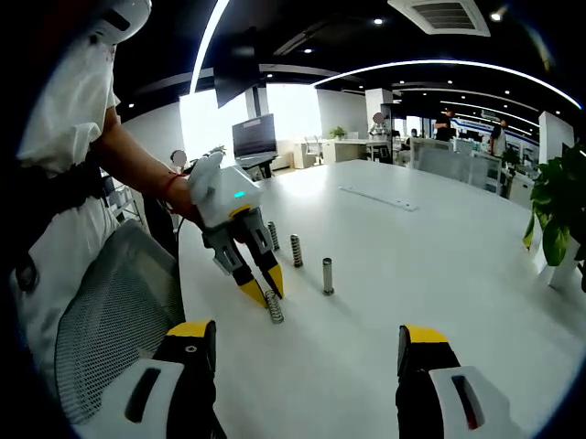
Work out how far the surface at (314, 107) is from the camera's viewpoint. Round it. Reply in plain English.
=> 4.6 meters, roughly.
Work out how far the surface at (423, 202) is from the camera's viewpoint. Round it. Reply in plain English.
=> 0.5 meters, roughly.
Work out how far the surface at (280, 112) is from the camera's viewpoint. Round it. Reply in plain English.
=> 4.2 meters, roughly.
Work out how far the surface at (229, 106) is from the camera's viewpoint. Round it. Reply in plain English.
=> 3.5 meters, roughly.
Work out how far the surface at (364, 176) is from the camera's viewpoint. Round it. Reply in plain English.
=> 0.8 meters, roughly.
